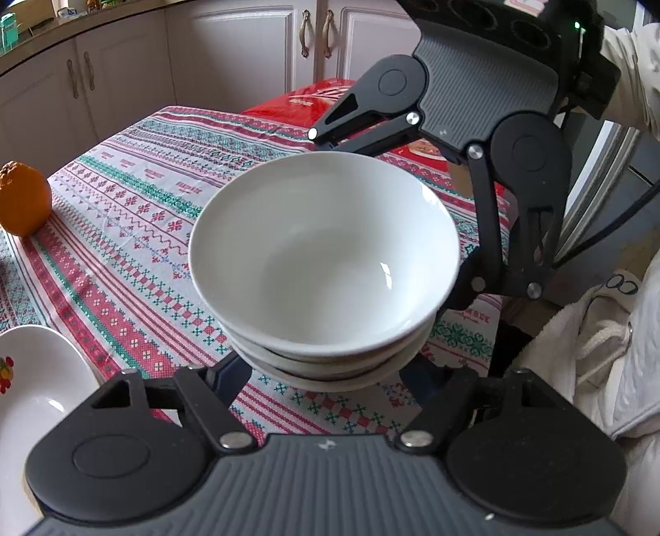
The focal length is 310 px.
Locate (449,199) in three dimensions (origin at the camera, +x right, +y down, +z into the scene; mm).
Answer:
(127, -80, 295)

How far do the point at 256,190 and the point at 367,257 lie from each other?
6.6 cm

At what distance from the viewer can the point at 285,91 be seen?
30.72 inches

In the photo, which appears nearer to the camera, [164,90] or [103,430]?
[103,430]

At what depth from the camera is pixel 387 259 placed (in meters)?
0.155

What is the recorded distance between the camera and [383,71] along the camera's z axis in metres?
0.147

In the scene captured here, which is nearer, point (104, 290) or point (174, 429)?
point (174, 429)

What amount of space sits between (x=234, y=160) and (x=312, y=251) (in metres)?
0.219

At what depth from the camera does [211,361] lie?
17.2 cm

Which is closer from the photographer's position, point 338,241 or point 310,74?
point 338,241

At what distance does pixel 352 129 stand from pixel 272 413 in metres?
0.171

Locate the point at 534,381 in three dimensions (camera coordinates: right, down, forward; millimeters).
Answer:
(69, 35, 81)

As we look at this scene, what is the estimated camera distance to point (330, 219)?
163 millimetres

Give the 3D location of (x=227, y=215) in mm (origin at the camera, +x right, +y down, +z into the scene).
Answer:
(-46, -29, 135)

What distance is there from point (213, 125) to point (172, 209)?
7.97 inches

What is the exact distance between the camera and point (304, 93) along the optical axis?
1.681 ft

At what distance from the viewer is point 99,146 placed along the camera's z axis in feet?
1.190

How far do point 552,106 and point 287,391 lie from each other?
0.203 meters

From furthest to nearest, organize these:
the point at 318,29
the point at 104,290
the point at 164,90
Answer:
1. the point at 164,90
2. the point at 318,29
3. the point at 104,290

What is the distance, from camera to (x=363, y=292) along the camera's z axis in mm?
152

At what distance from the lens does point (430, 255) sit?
0.129 m

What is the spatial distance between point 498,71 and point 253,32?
87.5 cm

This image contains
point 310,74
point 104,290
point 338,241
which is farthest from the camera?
point 310,74
